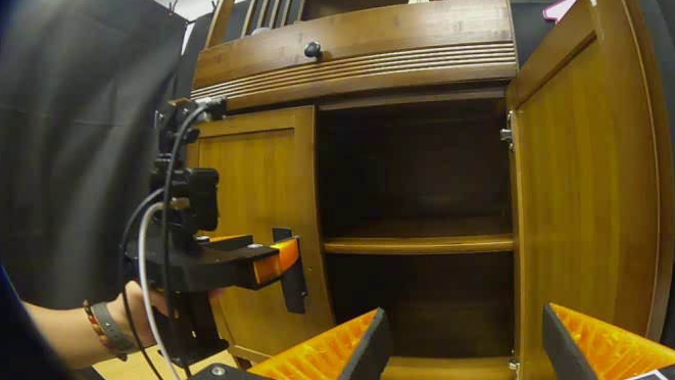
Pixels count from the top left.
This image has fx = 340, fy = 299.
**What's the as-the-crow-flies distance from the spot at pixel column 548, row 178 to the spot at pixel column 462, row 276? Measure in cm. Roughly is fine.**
57 cm

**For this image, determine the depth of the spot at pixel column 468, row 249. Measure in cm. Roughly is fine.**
41 cm

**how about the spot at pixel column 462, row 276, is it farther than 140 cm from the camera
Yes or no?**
no

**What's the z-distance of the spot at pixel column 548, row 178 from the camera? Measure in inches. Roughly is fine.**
9 in

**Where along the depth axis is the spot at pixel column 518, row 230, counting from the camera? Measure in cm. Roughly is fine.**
35 cm

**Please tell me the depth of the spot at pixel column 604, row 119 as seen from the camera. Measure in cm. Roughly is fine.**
13 cm

